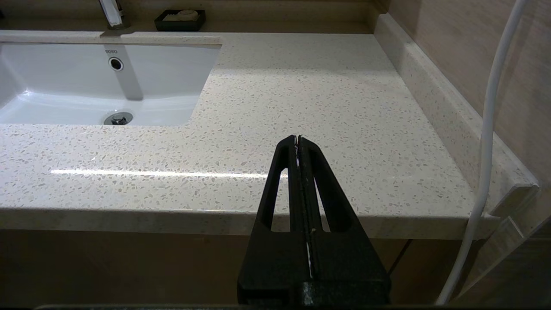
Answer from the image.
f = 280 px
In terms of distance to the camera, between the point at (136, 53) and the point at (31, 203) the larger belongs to the point at (136, 53).
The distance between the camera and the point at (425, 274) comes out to 32.2 cm.
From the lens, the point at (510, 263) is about 23.8 cm away.
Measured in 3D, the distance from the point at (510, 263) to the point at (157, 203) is 31.5 cm.
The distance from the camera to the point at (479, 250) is 26.3 cm.
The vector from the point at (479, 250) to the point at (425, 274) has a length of 7.8 cm.
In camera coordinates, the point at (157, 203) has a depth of 24.9 cm.
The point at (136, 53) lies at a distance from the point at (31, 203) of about 41.5 cm.
